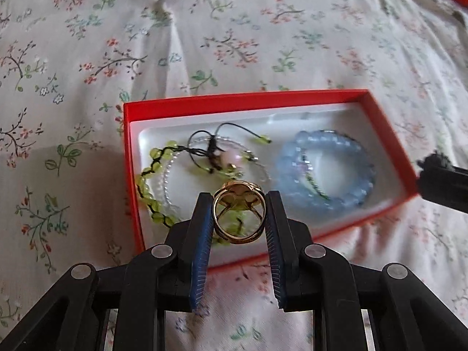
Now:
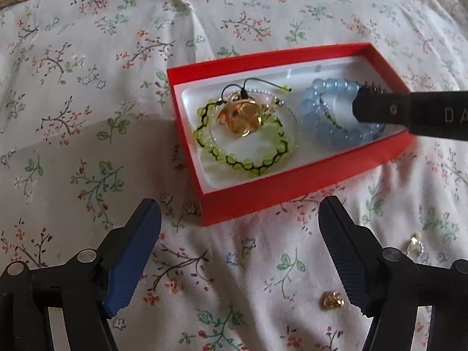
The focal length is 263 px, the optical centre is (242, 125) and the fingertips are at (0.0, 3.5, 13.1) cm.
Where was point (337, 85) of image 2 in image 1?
[323, 140]
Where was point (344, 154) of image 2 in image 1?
[321, 229]
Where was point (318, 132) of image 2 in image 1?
[295, 197]
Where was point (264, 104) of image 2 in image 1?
[231, 163]
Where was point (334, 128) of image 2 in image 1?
[314, 193]
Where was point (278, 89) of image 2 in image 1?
[255, 139]
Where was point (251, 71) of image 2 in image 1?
[227, 113]
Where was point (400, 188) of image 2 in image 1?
[376, 253]
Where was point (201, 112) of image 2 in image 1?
[154, 155]
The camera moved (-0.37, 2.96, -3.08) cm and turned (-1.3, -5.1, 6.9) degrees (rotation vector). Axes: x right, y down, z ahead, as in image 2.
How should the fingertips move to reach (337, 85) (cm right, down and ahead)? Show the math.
In image 1: (323, 140)
Lens distortion: small
With the camera's turn undone = (323, 140) rotated by (1.3, 5.1, -6.9) degrees = (350, 123)
Shift in y = 123 - 85 = 38 px
Pixels from centre = 123 - 125 = -2 px
Depth = (focal length * move down - pixels from centre * move ahead) / shift = (263 * 2.96 - (-2) * (-3.08)) / 38 = (778.48 - 6.16) / 38 = 772.32 / 38 = 20.3 cm
Right of the camera ≈ 7.8 cm
Down from the camera ≈ -3.3 cm
Offset = (right, down, depth) - fingertips = (7.8, -3.3, 20.3) - (0.0, 3.5, 13.1) = (7.8, -6.8, 7.2) cm
If I closed now, would that point be between the fingertips? no
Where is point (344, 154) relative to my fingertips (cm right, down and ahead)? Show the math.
In image 1: (321, 229)
Lens distortion: too large to triangulate
Depth ≈ 14.2 cm
Right of the camera ≈ 5.9 cm
Down from the camera ≈ 1.7 cm
Offset = (right, down, depth) - fingertips = (5.9, 1.7, 14.2) - (0.0, 3.5, 13.1) = (5.9, -1.8, 1.1) cm
If I closed now, would that point be between the fingertips? no
